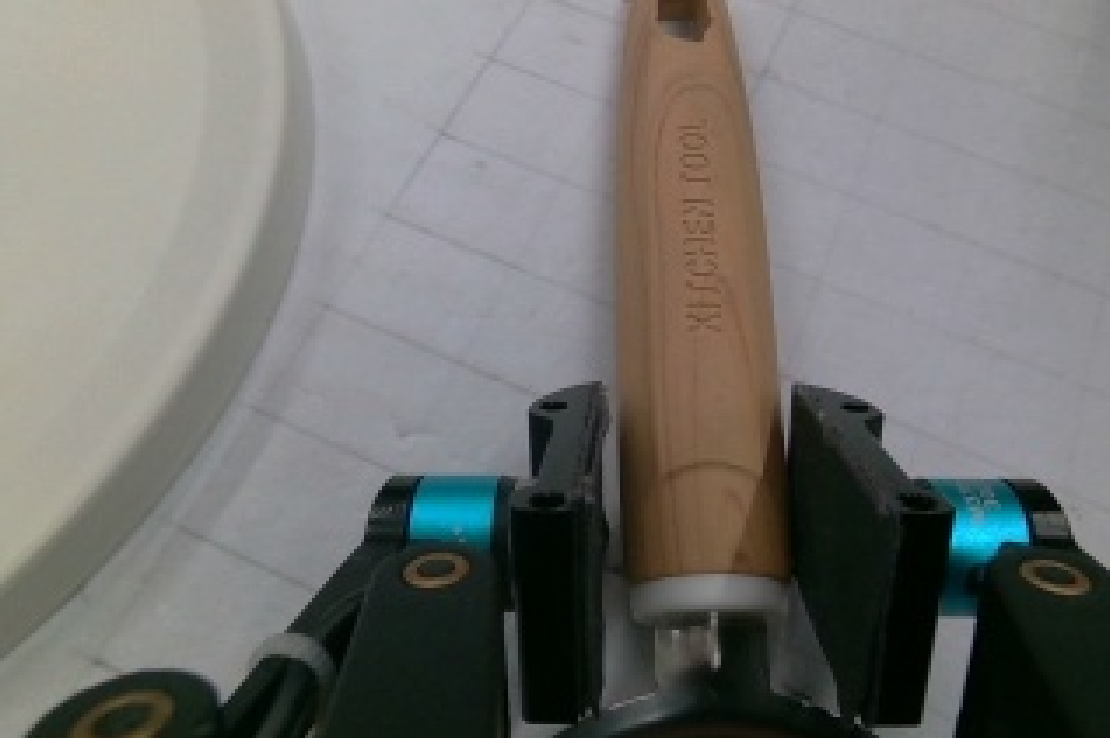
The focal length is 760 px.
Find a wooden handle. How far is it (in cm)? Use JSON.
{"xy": [698, 344], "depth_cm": 9.1}
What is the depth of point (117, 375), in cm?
10.4
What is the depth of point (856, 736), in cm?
7.9
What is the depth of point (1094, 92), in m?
0.15
